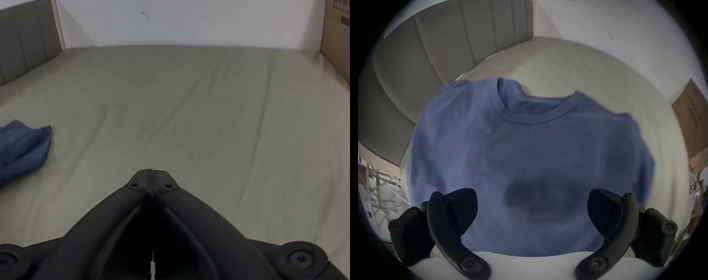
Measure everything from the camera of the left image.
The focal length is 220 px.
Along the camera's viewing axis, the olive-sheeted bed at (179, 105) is 586 millimetres out.
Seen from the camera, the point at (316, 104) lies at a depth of 551 millimetres.
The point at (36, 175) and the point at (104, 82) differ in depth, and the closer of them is the point at (36, 175).
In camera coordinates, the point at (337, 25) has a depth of 663 millimetres.
